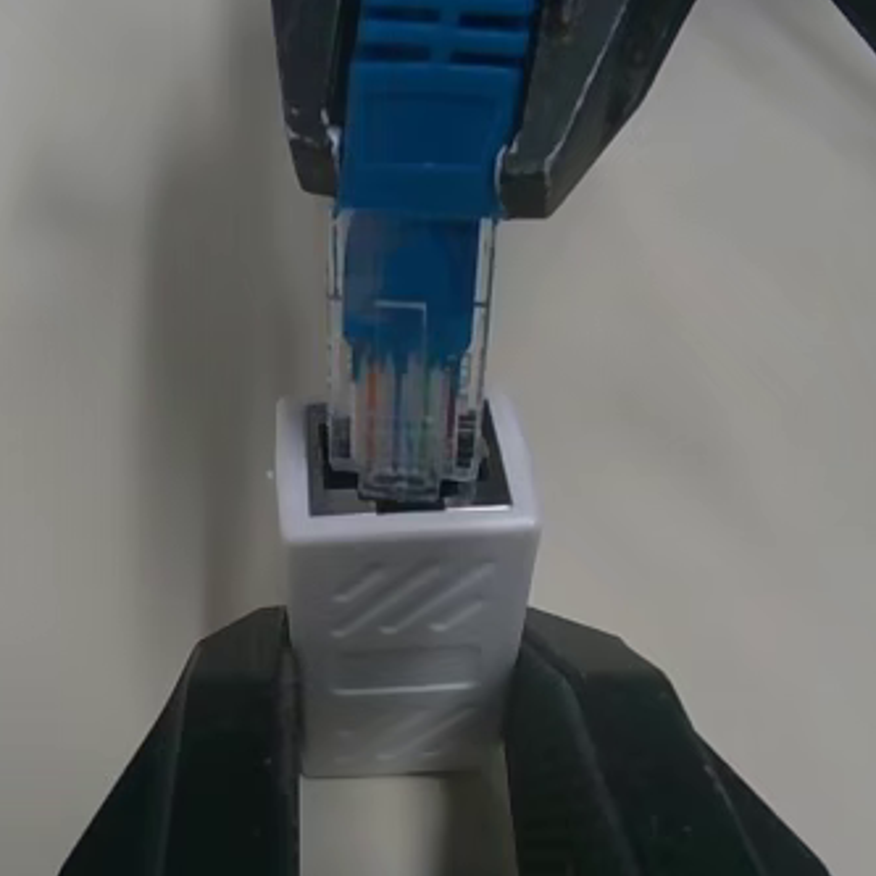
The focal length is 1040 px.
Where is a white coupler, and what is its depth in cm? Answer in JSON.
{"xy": [395, 624], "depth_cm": 8.5}
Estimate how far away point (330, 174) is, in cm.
7.5
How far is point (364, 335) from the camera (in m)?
0.077
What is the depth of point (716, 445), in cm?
13.6
